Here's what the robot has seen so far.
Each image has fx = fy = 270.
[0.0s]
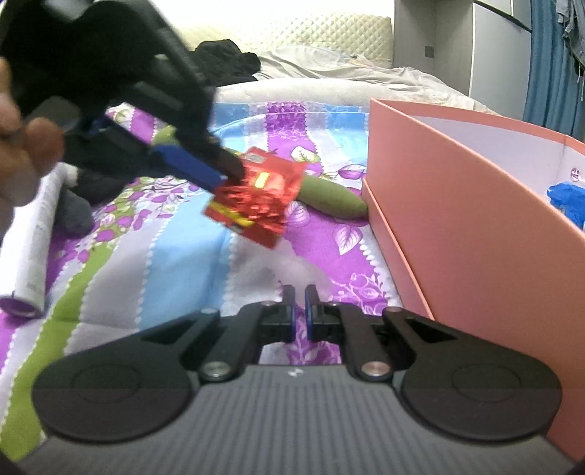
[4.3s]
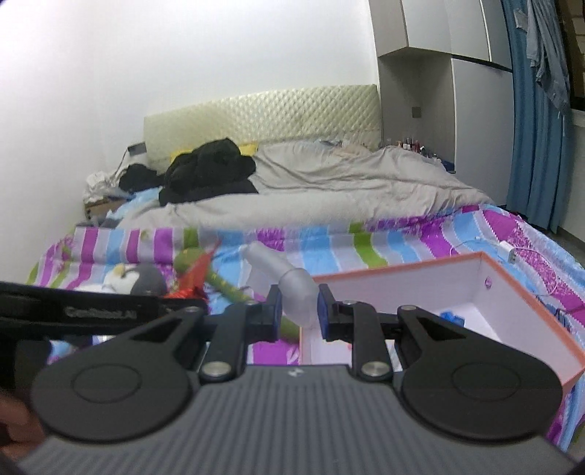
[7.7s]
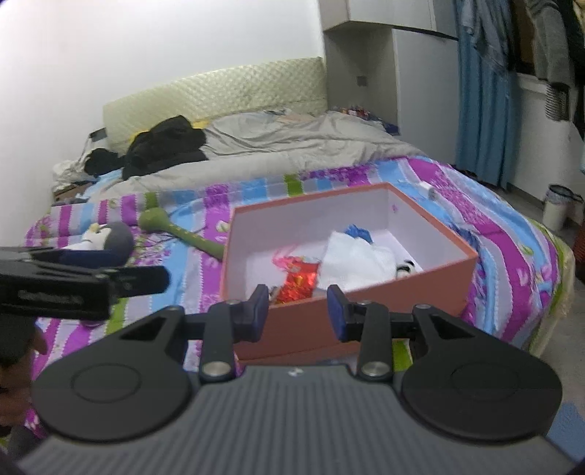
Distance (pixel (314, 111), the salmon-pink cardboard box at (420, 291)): 204.0 cm.
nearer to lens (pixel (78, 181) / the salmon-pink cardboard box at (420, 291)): The salmon-pink cardboard box at (420, 291).
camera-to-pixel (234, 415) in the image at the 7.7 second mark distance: 4.5 cm.
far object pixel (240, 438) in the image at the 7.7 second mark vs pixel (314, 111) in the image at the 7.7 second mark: Pixel (314, 111) in the image at the 7.7 second mark.
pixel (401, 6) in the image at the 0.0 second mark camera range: 139.3 cm.
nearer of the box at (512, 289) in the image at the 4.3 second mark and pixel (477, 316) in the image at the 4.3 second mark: The box at (512, 289) in the image at the 4.3 second mark.
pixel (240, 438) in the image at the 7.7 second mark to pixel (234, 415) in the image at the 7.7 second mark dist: 0.6 cm.
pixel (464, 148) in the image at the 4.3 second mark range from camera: 166.1 cm.
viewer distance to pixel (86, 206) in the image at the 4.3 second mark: 155.8 cm.
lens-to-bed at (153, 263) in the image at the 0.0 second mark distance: 21.4 cm.
